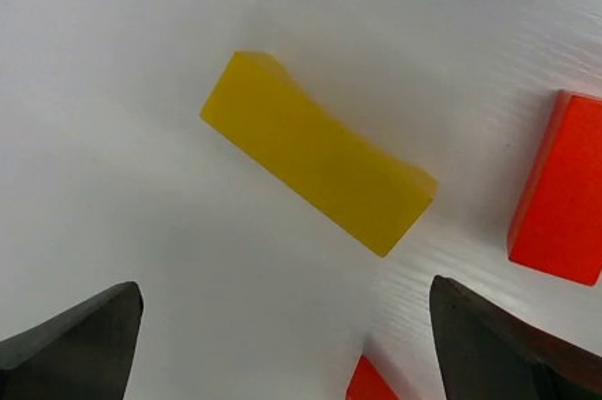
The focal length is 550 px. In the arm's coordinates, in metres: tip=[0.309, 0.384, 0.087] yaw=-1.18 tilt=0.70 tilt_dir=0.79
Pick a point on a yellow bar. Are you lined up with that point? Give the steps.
Yellow bar: pixel (373, 193)
Going straight down, the gripper lands at: (336, 239)
Gap right in the image: about 0.019 m
Gap up in the image: about 0.022 m
Image right, in the arm's axes = (cos(yaw), sin(yaw)) = (cos(-1.18), sin(-1.18)) = (0.381, -0.925)
Image up, in the arm's axes = (-sin(yaw), cos(yaw)) = (0.925, 0.381)
Move = gap right * image right + gap up * image up = 0.019 * (0.381, -0.925) + 0.022 * (0.925, 0.381) = (0.028, -0.009) m
Target = tip + move = (0.309, 0.384) + (0.028, -0.009) = (0.337, 0.375) m
Distance to move = sqrt(0.028^2 + (-0.009)^2) = 0.029 m
Lined up (within 0.02 m)? 0.029 >= 0.02, so no
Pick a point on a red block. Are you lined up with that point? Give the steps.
Red block: pixel (599, 145)
Going straight down, the gripper lands at: (336, 239)
Gap right in the image: about 0.079 m
Gap up in the image: about 0.039 m
Image right, in the arm's axes = (cos(yaw), sin(yaw)) = (cos(-1.18), sin(-1.18)) = (0.381, -0.925)
Image up, in the arm's axes = (-sin(yaw), cos(yaw)) = (0.925, 0.381)
Move = gap right * image right + gap up * image up = 0.079 * (0.381, -0.925) + 0.039 * (0.925, 0.381) = (0.066, -0.058) m
Target = tip + move = (0.309, 0.384) + (0.066, -0.058) = (0.375, 0.326) m
Distance to move = sqrt(0.066^2 + (-0.058)^2) = 0.088 m
Lined up (within 0.02 m)? 0.088 >= 0.02, so no
